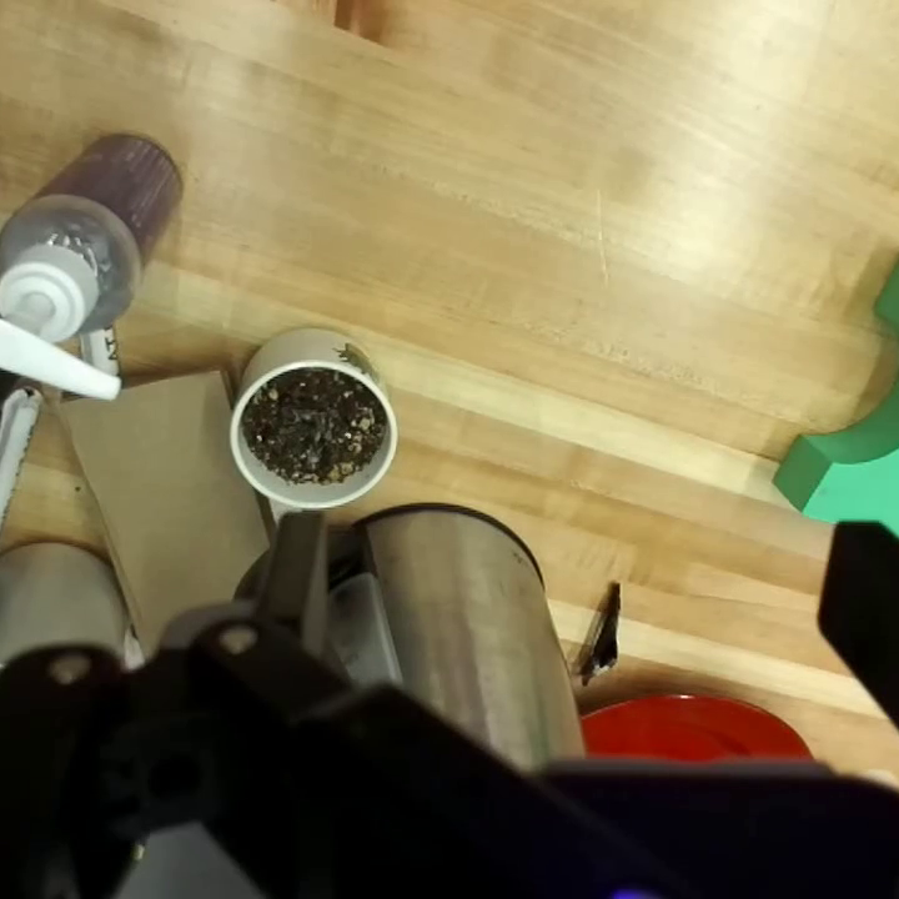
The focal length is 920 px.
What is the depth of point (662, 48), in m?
0.43
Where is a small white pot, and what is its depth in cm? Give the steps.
Location: (312, 347)
Endpoints: (273, 338), (342, 504)
Apparent size = √((342 − 273)² + (504 − 338)²) = 180 px
Physical size ≈ 9.0 cm
Distance from the camera = focal length × physical size ÷ apparent size = 920 × 9.0 ÷ 180 = 46.0 cm
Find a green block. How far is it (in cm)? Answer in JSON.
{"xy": [867, 472], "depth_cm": 50.9}
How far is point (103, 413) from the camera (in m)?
0.46
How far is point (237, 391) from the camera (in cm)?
48.3
